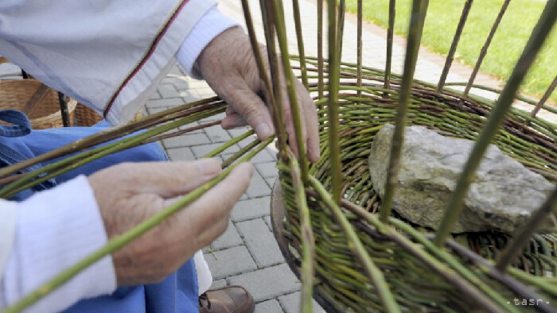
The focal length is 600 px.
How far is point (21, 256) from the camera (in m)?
0.540
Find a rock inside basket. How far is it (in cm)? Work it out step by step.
Location: (441, 175)
Edge pixels: (369, 157), (554, 218)
Size in pixels = √((554 - 369)² + (218 - 157)²) = 195 px
Actual size ≈ 24.0 cm
Depth = focal length · actual size / size in pixels = 600 · 24.0 / 195 = 73.8 cm
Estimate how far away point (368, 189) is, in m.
0.814
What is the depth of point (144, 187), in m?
0.581
